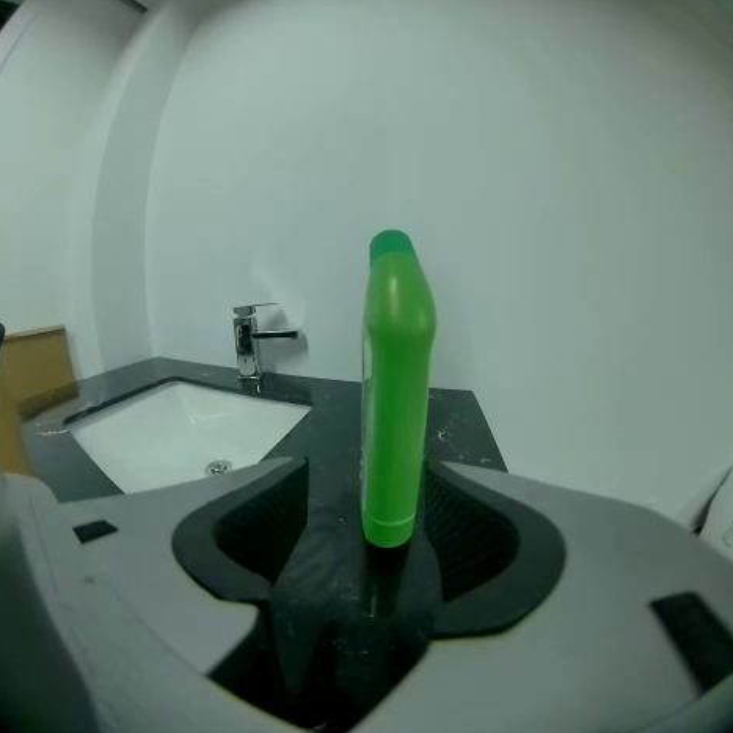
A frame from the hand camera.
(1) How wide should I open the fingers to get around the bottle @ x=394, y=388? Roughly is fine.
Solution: approximately 4 centimetres
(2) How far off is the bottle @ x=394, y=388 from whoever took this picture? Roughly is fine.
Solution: approximately 12 centimetres
